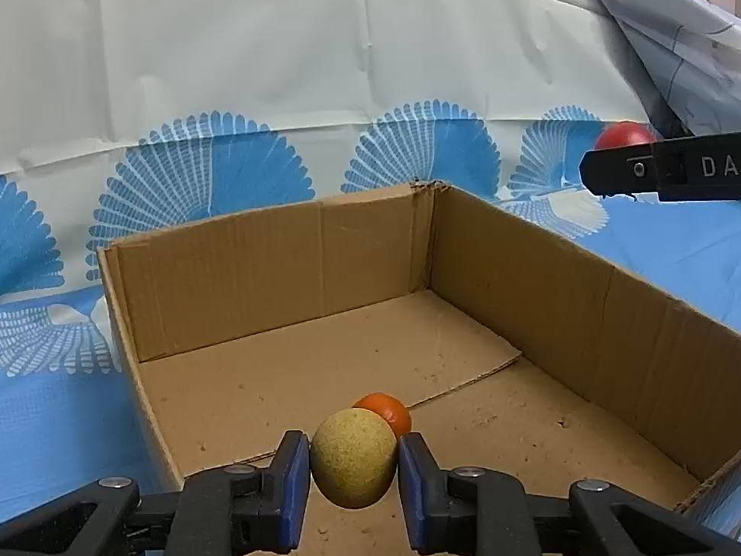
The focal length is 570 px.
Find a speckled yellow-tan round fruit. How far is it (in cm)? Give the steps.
Pixel: (353, 450)
Endpoints: (353, 408), (353, 509)
Size in the image = 509 - 408 = 101 px
Real size ≈ 2.6 cm
Distance from the camera = focal length × real size / size in the image = 570 × 2.6 / 101 = 14.7 cm
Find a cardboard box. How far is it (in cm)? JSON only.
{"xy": [535, 361], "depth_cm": 41.8}
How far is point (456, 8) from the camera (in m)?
0.70
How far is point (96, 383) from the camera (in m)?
0.43
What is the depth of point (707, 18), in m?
0.76
